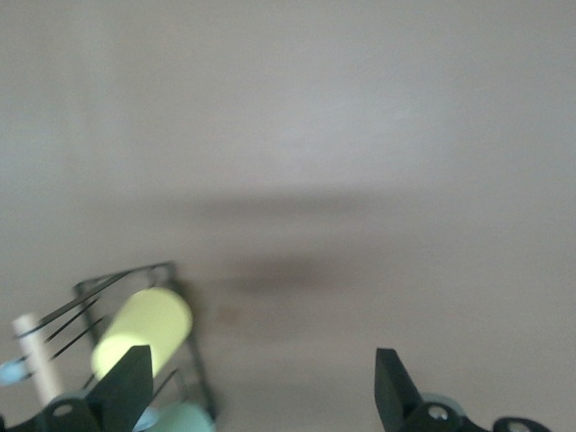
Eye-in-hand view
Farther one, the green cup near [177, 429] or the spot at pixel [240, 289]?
The spot at pixel [240, 289]

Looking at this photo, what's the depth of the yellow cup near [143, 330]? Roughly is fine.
About 36 cm

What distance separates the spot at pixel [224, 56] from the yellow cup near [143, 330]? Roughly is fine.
About 31 cm

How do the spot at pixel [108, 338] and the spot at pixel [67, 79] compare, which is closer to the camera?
The spot at pixel [108, 338]

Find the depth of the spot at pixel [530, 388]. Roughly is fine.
About 48 cm

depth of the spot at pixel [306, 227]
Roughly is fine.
About 47 cm

